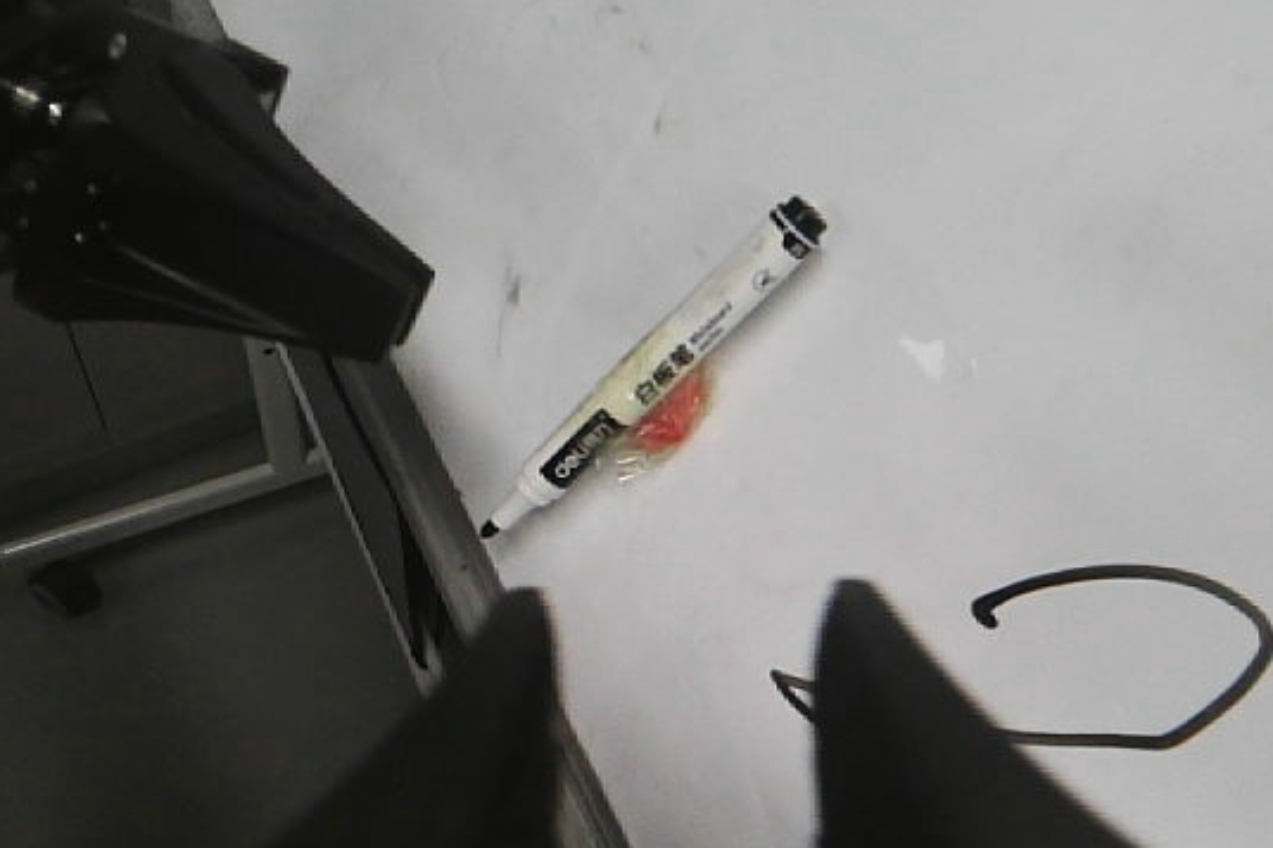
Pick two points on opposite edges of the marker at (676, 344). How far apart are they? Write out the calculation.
Physical size ≈ 13.6 cm
Opposite edges: (483, 535), (813, 210)
Size in pixels = √((813 - 483)² + (535 - 210)²) = 463 px
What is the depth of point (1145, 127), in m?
0.280
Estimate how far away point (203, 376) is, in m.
1.224
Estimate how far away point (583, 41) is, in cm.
39.8
